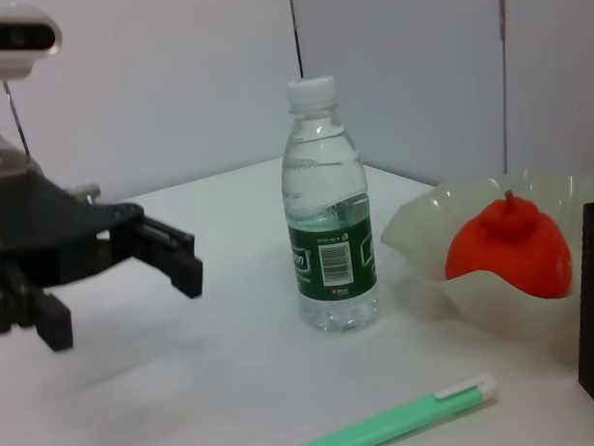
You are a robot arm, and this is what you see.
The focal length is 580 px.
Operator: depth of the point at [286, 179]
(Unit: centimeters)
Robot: around 39.7 centimeters
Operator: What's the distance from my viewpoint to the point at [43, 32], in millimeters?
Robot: around 350 millimeters
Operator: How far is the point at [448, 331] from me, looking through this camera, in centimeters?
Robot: around 40.8 centimeters
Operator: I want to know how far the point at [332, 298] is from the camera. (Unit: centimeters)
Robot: around 41.1 centimeters
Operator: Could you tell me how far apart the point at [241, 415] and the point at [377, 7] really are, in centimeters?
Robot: around 52.0 centimeters
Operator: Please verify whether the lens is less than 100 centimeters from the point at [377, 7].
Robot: yes
